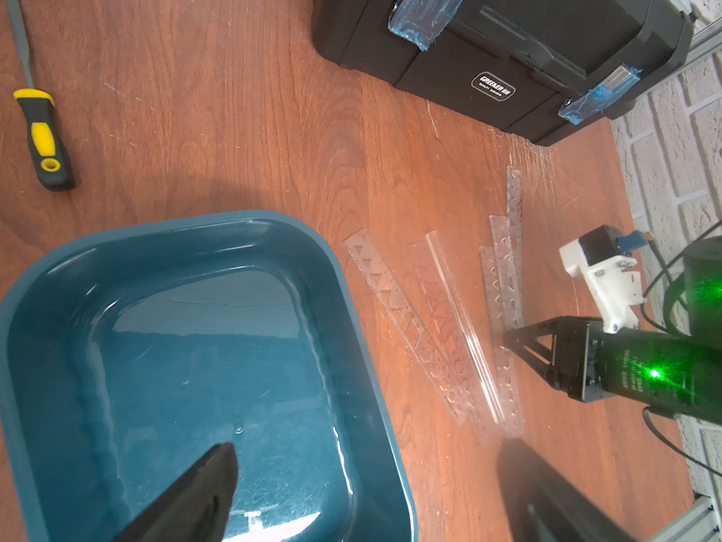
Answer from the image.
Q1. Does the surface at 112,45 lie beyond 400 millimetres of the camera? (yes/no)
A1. no

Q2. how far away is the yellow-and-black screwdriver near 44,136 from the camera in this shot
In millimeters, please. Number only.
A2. 194

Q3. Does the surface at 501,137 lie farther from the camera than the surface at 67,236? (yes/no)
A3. yes

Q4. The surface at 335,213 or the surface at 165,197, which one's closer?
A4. surface at 165,197

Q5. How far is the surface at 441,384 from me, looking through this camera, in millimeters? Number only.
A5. 299

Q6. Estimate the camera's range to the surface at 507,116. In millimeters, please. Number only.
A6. 397

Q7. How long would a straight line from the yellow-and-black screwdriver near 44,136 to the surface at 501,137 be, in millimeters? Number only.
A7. 471

